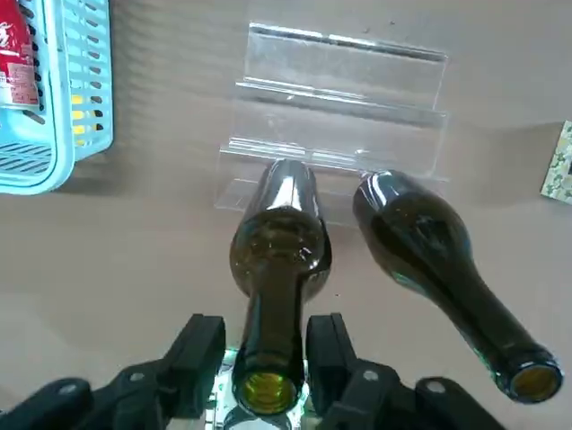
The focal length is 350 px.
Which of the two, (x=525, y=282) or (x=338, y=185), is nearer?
(x=338, y=185)

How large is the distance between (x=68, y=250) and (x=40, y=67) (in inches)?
12.17

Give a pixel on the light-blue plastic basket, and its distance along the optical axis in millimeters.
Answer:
(54, 165), 406 millimeters

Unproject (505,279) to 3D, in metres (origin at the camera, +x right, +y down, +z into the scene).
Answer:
(0.397, 0.117, 0.620)

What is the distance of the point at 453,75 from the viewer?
1.719 feet

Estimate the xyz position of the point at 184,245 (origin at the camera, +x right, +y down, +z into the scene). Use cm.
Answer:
(-18.1, 5.4, 62.2)

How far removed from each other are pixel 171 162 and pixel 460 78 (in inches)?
18.63

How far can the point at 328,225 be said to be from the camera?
60.1 centimetres

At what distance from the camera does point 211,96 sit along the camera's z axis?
54.5cm

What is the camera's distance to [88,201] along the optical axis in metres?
0.60

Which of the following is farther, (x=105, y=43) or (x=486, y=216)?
(x=486, y=216)

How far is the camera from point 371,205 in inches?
13.80

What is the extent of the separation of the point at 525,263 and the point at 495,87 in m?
0.31

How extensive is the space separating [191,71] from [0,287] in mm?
552

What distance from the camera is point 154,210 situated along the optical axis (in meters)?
0.60

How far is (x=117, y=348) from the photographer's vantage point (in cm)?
69.5

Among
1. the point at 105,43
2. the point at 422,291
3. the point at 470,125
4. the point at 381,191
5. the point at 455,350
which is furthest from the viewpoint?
the point at 455,350

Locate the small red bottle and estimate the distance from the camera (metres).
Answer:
[16,67], 0.504 metres

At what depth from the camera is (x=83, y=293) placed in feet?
2.16
